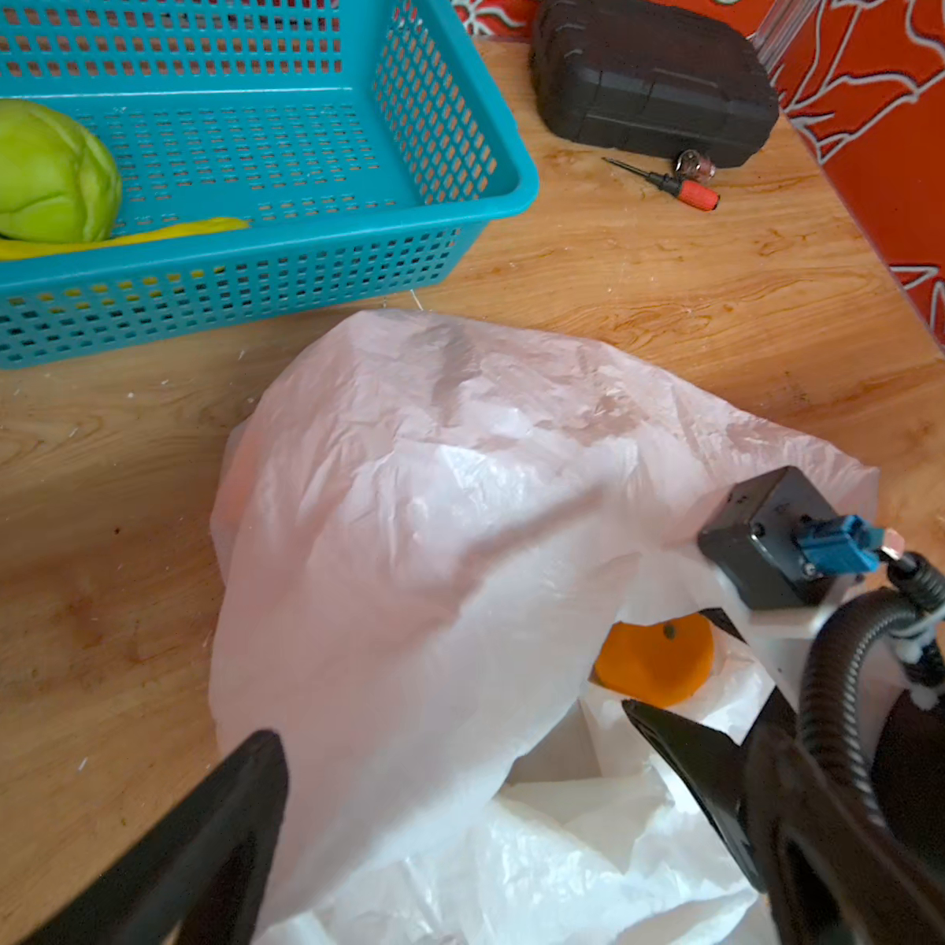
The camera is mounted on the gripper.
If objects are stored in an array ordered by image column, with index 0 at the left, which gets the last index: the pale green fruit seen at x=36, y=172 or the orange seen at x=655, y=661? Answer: the orange
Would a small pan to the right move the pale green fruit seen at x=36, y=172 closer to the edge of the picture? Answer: yes
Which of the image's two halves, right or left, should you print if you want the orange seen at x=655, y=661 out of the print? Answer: left
